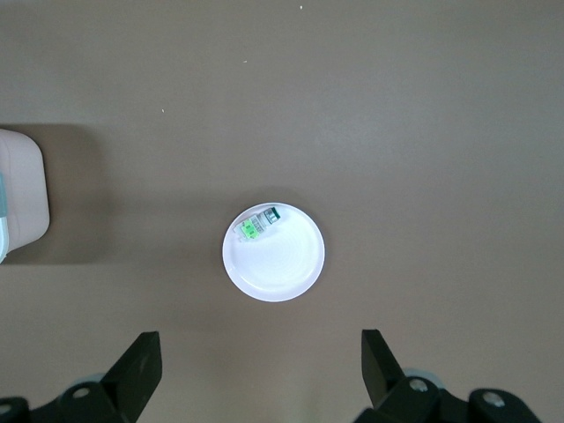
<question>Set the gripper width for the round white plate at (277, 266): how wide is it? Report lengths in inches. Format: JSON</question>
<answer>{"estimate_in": 7.2}</answer>
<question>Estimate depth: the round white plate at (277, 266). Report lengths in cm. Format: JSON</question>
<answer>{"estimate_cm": 63.5}</answer>
